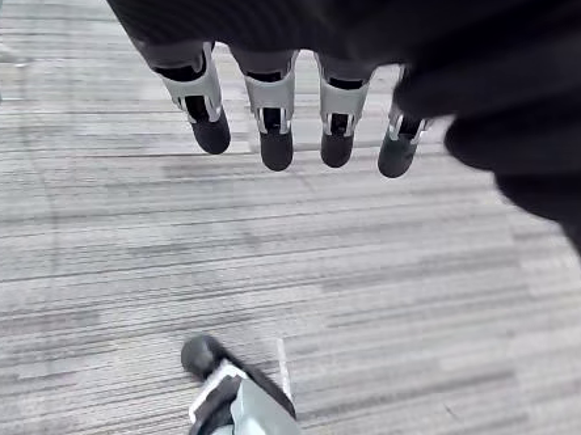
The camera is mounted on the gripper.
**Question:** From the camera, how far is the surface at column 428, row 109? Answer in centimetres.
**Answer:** 6.3 cm.

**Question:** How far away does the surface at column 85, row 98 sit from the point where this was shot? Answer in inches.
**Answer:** 26.7 in.

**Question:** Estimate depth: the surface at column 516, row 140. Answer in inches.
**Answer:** 2.2 in.

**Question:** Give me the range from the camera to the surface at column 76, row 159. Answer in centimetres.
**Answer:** 64.9 cm.

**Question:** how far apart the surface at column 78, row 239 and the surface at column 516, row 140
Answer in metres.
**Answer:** 0.656 m.

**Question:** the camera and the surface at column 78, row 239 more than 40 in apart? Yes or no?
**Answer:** No.

